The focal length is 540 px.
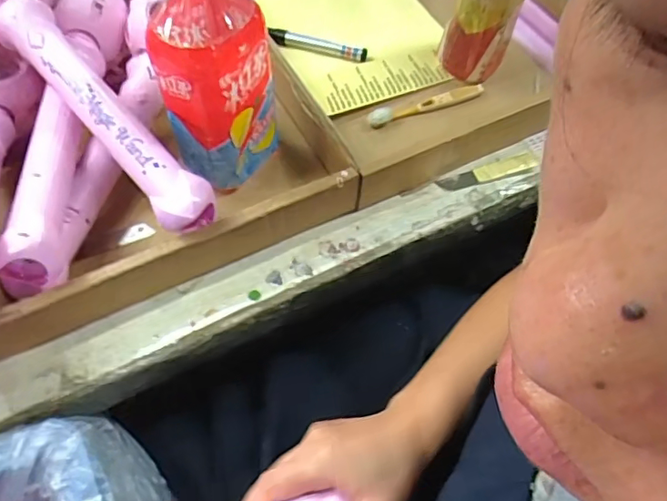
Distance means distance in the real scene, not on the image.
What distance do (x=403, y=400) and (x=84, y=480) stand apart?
232 mm

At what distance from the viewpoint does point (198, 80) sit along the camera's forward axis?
0.412m

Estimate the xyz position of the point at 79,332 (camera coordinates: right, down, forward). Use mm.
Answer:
(-216, 70, 462)

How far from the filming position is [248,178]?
0.536 m

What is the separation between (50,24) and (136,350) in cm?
30.2

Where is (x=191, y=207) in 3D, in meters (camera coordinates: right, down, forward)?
(-0.114, -0.035, 0.435)

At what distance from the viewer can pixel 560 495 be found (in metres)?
0.270

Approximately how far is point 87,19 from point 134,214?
0.659ft

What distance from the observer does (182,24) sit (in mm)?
460

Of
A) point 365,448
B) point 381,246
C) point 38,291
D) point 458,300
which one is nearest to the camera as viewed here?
point 365,448

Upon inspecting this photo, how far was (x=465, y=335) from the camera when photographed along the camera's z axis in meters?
0.427

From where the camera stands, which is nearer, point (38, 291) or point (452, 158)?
point (38, 291)

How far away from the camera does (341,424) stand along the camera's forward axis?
378 mm

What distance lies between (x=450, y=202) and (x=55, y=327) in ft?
1.240

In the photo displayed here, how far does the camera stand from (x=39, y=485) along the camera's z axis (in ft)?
1.273

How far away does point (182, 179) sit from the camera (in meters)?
0.442

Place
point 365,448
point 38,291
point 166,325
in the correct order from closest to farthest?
1. point 365,448
2. point 38,291
3. point 166,325

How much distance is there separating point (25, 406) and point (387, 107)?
44.3 cm

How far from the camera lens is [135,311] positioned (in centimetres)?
47.5

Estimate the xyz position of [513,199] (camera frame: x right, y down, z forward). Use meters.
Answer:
(0.184, -0.052, 0.554)

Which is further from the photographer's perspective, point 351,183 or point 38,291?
point 351,183

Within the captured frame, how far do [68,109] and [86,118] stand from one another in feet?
0.063

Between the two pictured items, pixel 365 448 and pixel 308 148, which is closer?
pixel 365 448
